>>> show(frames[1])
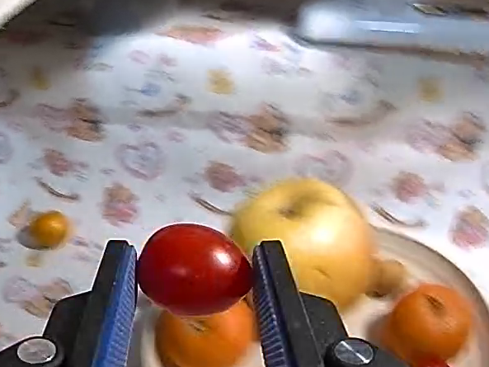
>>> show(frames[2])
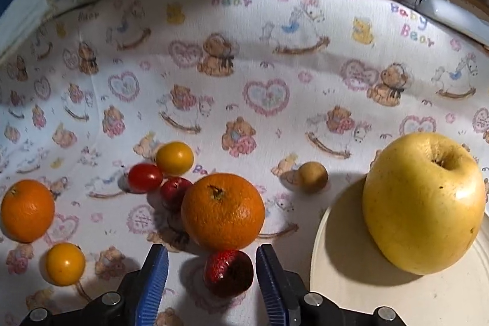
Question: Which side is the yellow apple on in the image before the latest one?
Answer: right

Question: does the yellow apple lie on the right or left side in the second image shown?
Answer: right

